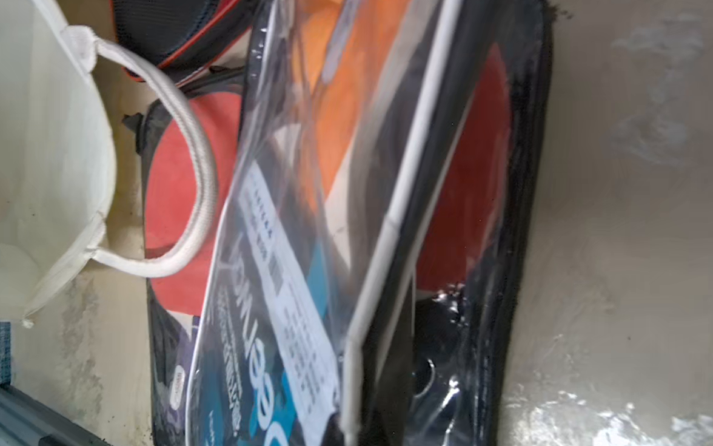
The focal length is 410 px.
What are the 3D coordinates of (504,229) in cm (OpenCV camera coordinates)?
(6.7, 0.2, 18.7)

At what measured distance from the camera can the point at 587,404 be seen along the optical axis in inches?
7.54

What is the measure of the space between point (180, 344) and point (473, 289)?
23.6 cm

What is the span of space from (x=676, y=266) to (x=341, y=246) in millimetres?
158

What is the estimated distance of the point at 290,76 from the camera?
14.4 centimetres

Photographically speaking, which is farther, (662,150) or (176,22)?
(176,22)

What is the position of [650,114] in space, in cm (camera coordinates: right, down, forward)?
(12.6, -4.4, 17.6)

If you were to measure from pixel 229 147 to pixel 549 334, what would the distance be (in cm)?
21.6

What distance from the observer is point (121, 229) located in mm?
418

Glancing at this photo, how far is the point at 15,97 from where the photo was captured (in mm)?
543

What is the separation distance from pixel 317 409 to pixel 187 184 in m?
0.24

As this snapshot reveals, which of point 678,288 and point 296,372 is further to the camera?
point 678,288

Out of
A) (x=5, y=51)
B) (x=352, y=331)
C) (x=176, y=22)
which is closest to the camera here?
(x=352, y=331)

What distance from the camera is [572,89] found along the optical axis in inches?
7.54

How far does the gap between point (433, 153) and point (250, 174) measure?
11.4 centimetres

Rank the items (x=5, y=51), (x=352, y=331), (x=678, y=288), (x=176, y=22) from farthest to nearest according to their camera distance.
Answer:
(x=5, y=51) > (x=176, y=22) > (x=678, y=288) > (x=352, y=331)

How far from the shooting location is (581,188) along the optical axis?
0.626ft

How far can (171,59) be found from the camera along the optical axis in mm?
315

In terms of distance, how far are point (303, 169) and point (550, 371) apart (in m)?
0.16

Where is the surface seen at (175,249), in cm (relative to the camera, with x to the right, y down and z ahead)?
(-12.7, 1.6, 28.6)

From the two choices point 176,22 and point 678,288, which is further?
point 176,22

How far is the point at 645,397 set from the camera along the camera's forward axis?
0.588 ft

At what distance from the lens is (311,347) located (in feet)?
0.32
